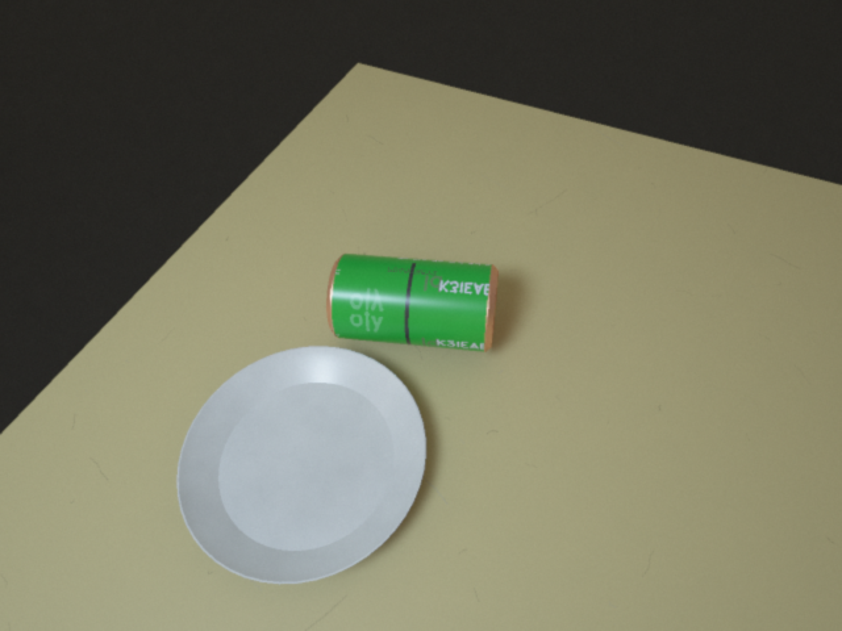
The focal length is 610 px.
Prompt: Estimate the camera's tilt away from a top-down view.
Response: 36°

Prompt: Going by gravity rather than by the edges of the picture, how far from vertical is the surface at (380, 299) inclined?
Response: 54°

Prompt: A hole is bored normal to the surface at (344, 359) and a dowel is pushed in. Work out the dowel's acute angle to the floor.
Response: 54°

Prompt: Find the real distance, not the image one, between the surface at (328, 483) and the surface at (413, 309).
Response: 0.13 m

